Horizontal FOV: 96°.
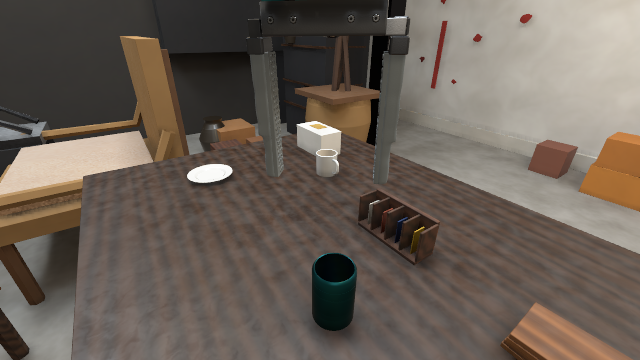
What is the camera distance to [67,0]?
2.988 meters

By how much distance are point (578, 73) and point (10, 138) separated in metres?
4.987

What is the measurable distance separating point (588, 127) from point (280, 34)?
4.090m

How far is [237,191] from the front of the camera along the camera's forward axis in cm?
109.8

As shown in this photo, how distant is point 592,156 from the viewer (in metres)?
3.085

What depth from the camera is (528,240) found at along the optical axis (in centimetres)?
85.1

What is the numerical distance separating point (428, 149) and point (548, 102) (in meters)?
1.372

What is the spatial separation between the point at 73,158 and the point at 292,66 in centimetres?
266.1

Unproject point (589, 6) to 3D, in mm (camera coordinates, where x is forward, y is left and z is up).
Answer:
(2822, -2645, 1703)

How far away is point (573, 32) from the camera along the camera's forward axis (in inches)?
116.69

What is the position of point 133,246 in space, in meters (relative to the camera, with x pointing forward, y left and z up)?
(0.812, 0.527, -0.188)

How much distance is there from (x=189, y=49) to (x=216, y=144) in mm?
1340

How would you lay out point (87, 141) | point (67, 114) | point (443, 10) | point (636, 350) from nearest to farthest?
point (636, 350) → point (87, 141) → point (67, 114) → point (443, 10)

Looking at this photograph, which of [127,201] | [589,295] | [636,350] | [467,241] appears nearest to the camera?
[636,350]

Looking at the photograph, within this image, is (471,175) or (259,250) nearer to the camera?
(259,250)

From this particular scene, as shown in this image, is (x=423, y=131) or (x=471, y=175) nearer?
(x=471, y=175)

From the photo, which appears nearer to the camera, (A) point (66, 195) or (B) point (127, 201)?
(B) point (127, 201)

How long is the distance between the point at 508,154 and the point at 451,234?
339.6 cm

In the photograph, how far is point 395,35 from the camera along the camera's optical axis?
0.608 feet

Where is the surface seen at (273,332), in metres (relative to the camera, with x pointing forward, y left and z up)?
(0.583, 0.094, -0.309)

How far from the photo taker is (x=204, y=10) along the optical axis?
3.478 m

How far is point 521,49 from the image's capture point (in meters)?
3.365

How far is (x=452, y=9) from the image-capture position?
3885 mm
